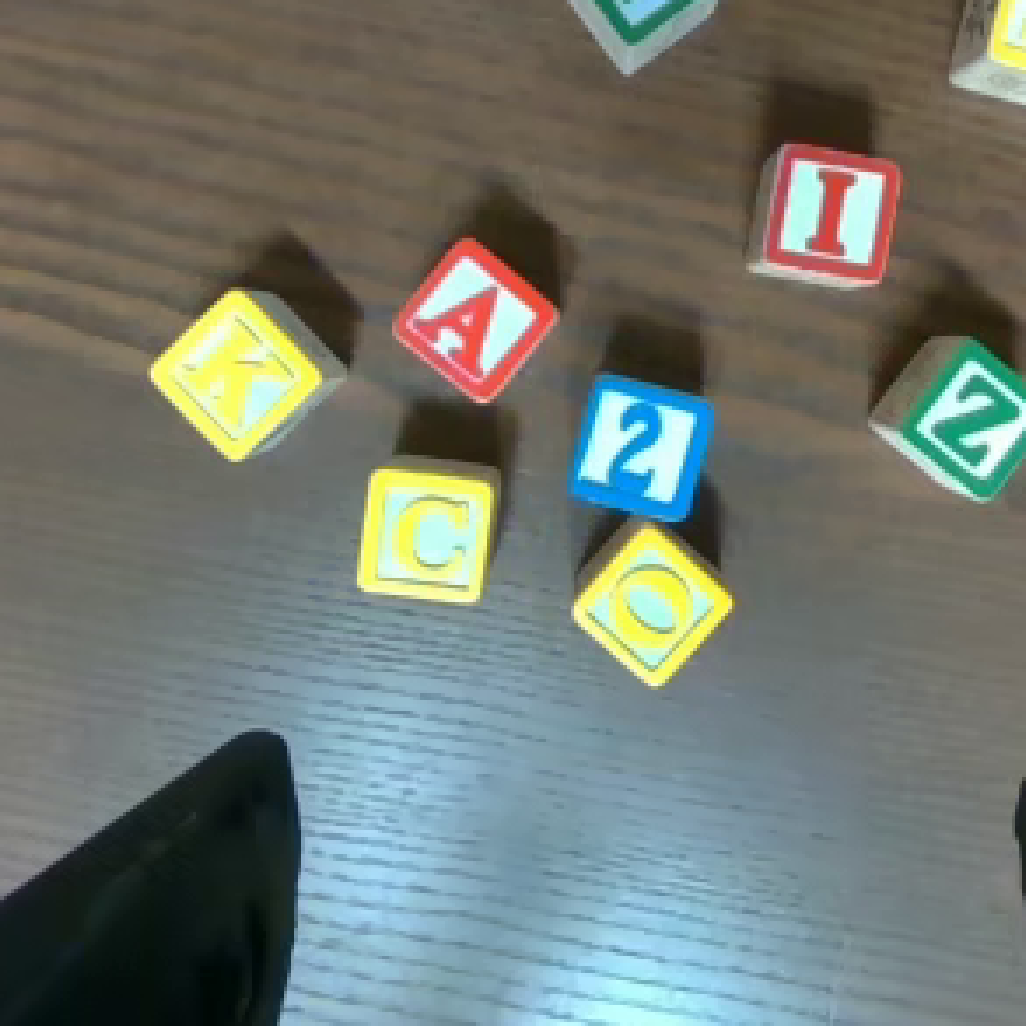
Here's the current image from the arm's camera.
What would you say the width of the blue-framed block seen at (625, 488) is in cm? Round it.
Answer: Approx. 3 centimeters.
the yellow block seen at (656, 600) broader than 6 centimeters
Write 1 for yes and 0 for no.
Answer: 0
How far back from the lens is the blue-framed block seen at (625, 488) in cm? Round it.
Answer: Approx. 27 centimeters.
